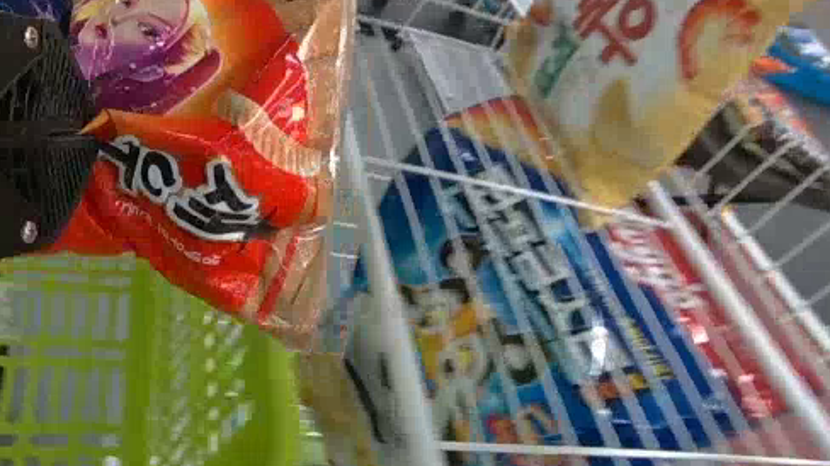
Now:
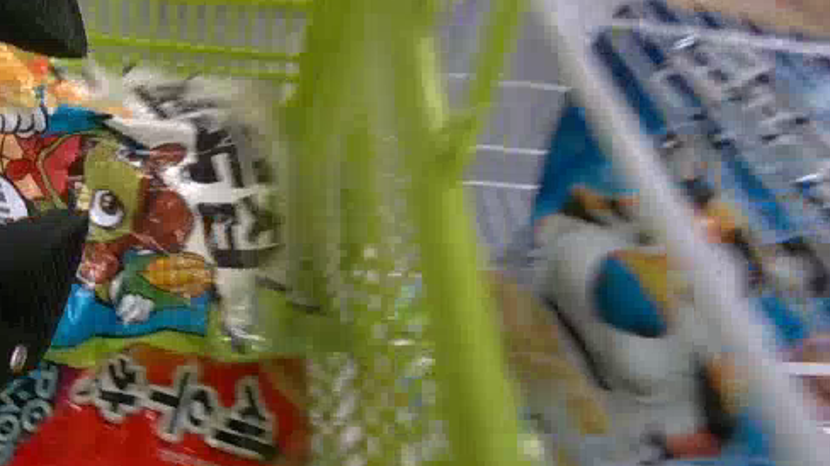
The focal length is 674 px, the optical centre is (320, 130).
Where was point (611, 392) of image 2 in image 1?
[385, 444]
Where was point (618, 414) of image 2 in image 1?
[387, 463]
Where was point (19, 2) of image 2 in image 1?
moved
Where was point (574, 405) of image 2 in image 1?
[357, 454]
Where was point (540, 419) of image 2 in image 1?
[331, 464]
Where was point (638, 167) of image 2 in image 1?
[381, 293]
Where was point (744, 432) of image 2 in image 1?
out of view
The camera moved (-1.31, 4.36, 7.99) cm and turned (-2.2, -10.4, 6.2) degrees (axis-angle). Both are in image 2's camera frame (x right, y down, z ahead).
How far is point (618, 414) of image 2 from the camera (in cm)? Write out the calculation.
Match in image 1: (387, 463)
Lens distortion: small
With the camera's turn undone = (387, 463) rotated by (2.2, 10.4, -6.2) degrees = (547, 428)
Shift in x = 547 - 618 = -71 px
Pixels from centre = 547 - 320 = 227 px
Depth = (focal length × move right - pixels from centre × move ahead) / shift = (674 × (-1.31) - 227 × 7.99) / (-71) = (-882.94 - 1813.73) / (-71) = -2696.67 / (-71) = 38.0 cm
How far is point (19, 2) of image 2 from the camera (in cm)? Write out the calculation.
Match in image 1: it moved, so can't triangulate
Depth by eye ≈ 13.6 cm
